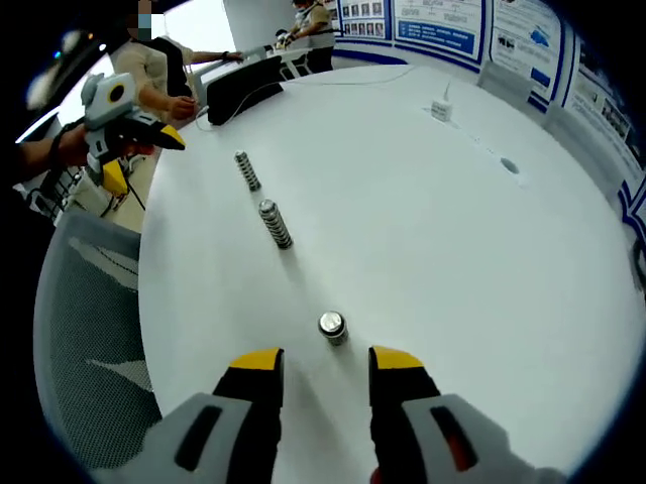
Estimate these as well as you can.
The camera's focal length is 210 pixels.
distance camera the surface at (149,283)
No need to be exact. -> 0.20 m
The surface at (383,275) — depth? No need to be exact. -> 0.18 m
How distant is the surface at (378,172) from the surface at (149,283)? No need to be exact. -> 0.33 m
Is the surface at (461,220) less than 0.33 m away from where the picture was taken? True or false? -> true
